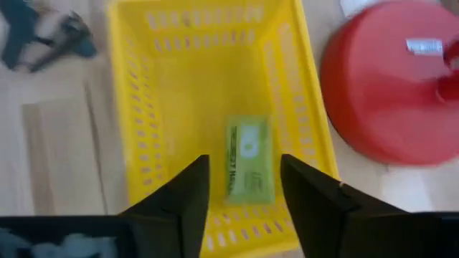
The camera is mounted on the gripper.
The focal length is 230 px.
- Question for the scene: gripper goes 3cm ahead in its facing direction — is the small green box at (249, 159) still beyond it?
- Yes
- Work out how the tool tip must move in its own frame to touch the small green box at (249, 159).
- 0.4cm to the right, 2.1cm down and 4.7cm forward
